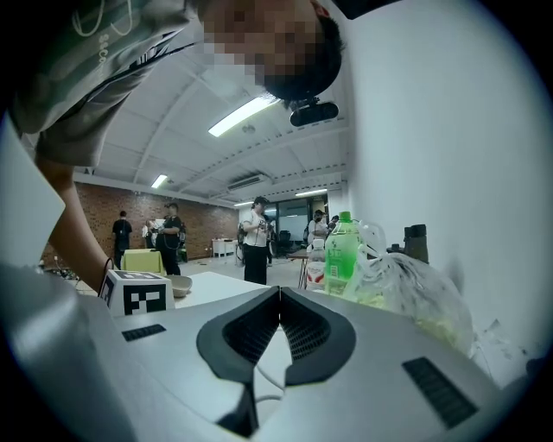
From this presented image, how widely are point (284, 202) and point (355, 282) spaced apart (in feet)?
16.763

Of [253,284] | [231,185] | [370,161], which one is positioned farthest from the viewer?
[231,185]

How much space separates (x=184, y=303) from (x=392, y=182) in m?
1.294

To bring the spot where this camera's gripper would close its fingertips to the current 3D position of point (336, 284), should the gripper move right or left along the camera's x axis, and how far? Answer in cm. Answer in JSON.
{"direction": "right", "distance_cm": 14.2}

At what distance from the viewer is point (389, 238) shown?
2.800 feet

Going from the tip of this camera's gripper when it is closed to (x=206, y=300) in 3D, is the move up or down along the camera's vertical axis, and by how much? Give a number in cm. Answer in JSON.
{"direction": "down", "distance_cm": 23.8}

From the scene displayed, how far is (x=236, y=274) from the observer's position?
118.42 inches

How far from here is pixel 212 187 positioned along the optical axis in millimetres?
4338

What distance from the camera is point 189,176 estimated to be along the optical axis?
11.416 ft

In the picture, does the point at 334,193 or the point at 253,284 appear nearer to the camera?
the point at 253,284

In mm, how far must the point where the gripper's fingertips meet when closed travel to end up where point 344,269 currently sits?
224

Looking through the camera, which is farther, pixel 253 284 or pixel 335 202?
pixel 335 202

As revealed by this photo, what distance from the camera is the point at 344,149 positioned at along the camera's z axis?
2.776 meters

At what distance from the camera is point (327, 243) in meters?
0.313

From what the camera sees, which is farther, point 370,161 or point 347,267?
point 370,161

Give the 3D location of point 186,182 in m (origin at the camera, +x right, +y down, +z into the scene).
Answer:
(-3.174, -1.371, 3.767)

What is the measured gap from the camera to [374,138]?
2.863 feet

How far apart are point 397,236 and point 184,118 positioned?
3084 millimetres

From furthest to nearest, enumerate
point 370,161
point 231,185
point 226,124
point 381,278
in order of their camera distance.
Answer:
1. point 231,185
2. point 226,124
3. point 370,161
4. point 381,278

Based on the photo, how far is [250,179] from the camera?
393.7 centimetres

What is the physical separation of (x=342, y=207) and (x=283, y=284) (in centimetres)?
356.7

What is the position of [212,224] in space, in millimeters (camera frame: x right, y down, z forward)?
(-2736, 47, 4998)

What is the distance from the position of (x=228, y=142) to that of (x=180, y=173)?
2109 millimetres

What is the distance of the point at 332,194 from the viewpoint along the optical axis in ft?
15.463

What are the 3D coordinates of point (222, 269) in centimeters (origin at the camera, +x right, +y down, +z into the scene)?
(-162.7, 133.6, 341.4)

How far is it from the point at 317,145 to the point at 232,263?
4.227m

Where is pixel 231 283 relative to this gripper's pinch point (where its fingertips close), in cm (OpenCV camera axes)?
(-23.8, 25.3, 49.3)
